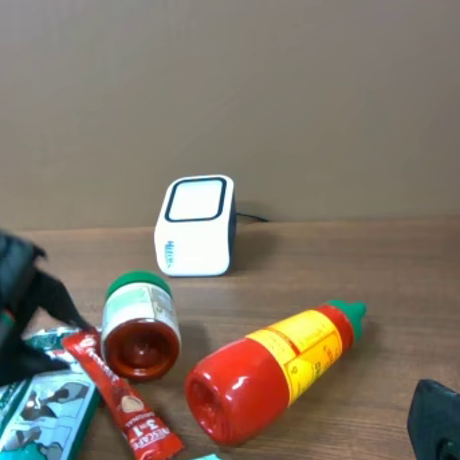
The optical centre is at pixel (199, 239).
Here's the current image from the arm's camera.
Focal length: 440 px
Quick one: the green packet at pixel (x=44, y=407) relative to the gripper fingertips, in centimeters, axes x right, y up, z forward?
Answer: [-12.1, -9.6, 24.5]
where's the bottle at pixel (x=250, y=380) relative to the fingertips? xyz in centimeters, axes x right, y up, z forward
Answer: [3.2, -5.5, 18.2]
